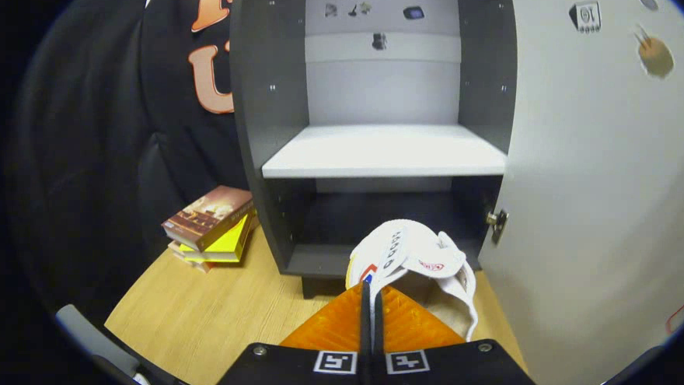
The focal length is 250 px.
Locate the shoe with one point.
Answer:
[420,257]

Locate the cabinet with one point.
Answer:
[374,83]

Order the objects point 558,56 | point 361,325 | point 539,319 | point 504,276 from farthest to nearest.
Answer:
point 504,276, point 539,319, point 558,56, point 361,325

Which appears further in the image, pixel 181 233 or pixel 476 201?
pixel 181 233

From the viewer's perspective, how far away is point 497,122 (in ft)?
1.06

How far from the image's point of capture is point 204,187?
3.124 ft

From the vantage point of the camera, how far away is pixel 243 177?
0.90 meters

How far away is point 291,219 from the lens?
17.64 inches

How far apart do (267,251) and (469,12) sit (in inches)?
30.93

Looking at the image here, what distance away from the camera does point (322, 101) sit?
54.2 cm

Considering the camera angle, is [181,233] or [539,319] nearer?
[539,319]

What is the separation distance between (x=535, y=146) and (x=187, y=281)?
736 millimetres

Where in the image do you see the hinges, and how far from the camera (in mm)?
(497, 222), 315 mm

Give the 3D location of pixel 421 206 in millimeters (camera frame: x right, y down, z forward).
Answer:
(177, 37, 551)

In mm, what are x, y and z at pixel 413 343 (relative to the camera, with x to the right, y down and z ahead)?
(26, 71, 83)

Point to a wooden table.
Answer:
(211, 316)

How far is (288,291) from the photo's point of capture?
49.6 centimetres

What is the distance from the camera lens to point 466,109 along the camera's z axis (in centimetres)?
46.0

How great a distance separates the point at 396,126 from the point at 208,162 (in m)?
0.75

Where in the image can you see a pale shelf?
[385, 153]

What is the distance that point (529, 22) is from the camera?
15.8cm

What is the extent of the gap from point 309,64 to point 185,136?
2.140 feet
